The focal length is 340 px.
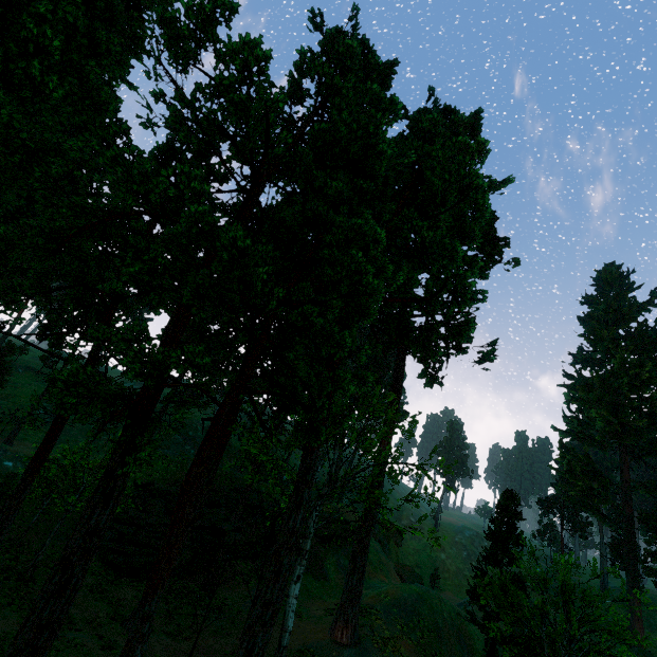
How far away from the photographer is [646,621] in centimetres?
5393

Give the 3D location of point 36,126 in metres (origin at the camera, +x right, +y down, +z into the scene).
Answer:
(-8.42, -5.85, 9.81)

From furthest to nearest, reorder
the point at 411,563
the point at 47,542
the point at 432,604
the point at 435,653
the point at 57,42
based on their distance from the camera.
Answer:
the point at 411,563
the point at 432,604
the point at 435,653
the point at 47,542
the point at 57,42

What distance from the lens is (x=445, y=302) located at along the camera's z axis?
22517 millimetres

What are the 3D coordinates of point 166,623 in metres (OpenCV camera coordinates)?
(-9.53, 17.36, 20.14)

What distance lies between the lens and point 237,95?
13.1 meters

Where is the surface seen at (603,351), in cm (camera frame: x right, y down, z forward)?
(5176, 427, 6325)

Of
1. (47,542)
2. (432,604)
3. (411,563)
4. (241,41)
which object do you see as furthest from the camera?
(411,563)

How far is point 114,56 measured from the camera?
11.2m

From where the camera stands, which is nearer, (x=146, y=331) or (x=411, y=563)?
(x=146, y=331)

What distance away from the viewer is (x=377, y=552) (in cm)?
4279

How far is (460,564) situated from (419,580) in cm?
2164

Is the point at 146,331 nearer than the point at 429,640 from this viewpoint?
Yes

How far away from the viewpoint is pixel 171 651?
17.3m

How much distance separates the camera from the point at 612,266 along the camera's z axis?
234 feet

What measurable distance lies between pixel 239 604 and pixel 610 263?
8819cm

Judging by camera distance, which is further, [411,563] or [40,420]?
[411,563]

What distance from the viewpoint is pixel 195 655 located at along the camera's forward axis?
17776mm

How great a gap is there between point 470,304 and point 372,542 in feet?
124

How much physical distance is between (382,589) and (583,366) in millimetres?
61489

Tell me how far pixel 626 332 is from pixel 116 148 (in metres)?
84.8

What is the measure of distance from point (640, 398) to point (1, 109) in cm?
8718

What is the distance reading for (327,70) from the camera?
1871 cm
